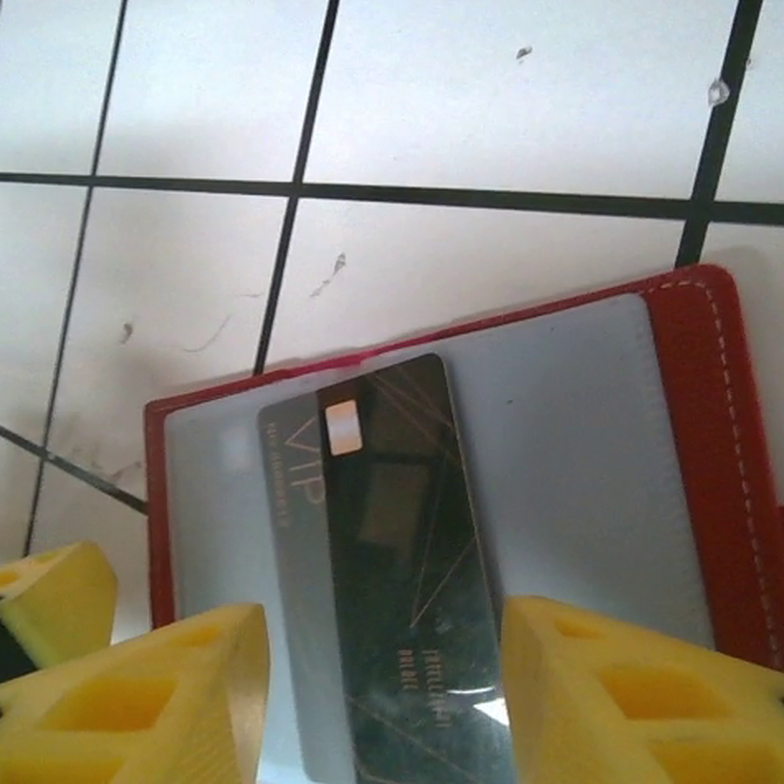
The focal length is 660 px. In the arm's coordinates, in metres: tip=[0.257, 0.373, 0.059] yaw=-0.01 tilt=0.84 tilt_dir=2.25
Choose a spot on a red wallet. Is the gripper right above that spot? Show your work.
Red wallet: at (778, 568)
Spot straight below the gripper: (500, 596)
Gap right in the picture ≈ 0.046 m
Gap up in the picture ≈ 0.006 m
Picture right, in the arm's axes = (cos(yaw), sin(yaw)) = (cos(-0.01), sin(-0.01)) = (1.000, -0.010)
Picture up, in the arm's axes = (-sin(yaw), cos(yaw)) = (0.010, 1.000)
Move = gap right * picture right + gap up * picture up = 0.046 * (1.000, -0.010) + 0.006 * (0.010, 1.000) = (0.046, 0.006) m
Goal = tip + move = (0.257, 0.373) + (0.046, 0.006) = (0.303, 0.379) m
Distance to move = sqrt(0.046^2 + 0.006^2) = 0.046 m
Lined up (within 0.02 m)? 0.046 >= 0.02, so no
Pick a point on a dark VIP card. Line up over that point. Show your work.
Dark VIP card: at (386, 487)
Spot straight below the gripper: (500, 596)
Gap right in the picture ≈ -0.024 m
Gap up in the picture ≈ 0.021 m
Picture right, in the arm's axes = (cos(yaw), sin(yaw)) = (cos(-0.01), sin(-0.01)) = (1.000, -0.010)
Picture up, in the arm's axes = (-sin(yaw), cos(yaw)) = (0.010, 1.000)
Move = gap right * picture right + gap up * picture up = -0.024 * (1.000, -0.010) + 0.021 * (0.010, 1.000) = (-0.024, 0.021) m
Goal = tip + move = (0.257, 0.373) + (-0.024, 0.021) = (0.233, 0.394) m
Distance to move = sqrt((-0.024)^2 + 0.021^2) = 0.032 m
Already lined up (within 0.02 m)? 0.032 >= 0.02, so no
